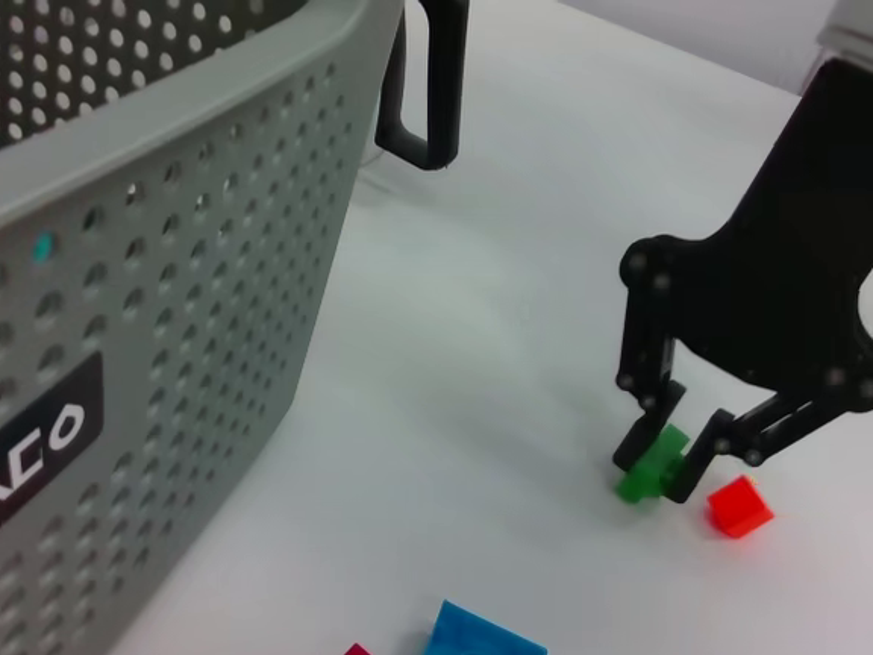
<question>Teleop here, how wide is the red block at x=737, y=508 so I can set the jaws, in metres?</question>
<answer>0.02 m</answer>
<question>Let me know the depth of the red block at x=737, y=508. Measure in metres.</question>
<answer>About 0.32 m.</answer>
